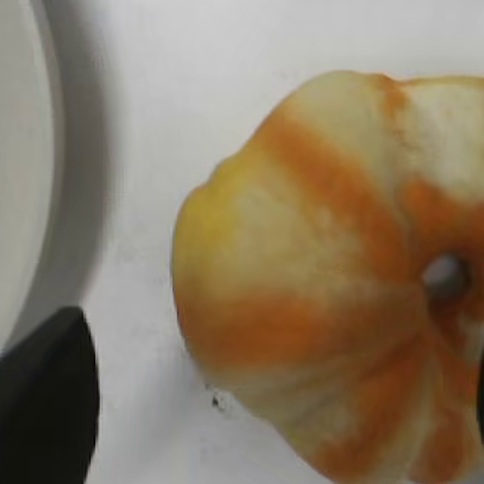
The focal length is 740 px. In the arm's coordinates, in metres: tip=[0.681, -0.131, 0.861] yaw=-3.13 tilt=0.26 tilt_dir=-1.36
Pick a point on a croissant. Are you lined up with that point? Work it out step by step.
Croissant: pixel (372, 273)
Spot straight below the gripper: (296, 322)
Error right in the picture ≈ 0.015 m
Error up in the picture ≈ 0.008 m
Picture right, in the arm's axes = (cos(yaw), sin(yaw)) = (cos(-3.13), sin(-3.13)) = (-1.000, -0.012)
Picture up, in the arm's axes = (-sin(yaw), cos(yaw)) = (0.012, -1.000)
Move = error right × picture right + error up × picture up = 0.015 × (-1.000, -0.012) + 0.008 × (0.012, -1.000) = (-0.015, -0.008) m
Goal = tip + move = (0.681, -0.131) + (-0.015, -0.008) = (0.666, -0.139) m
Distance to move = √((-0.015)² + (-0.008)²) = 0.017 m
Lined up (within 0.02 m)? 0.017 < 0.02, so yes
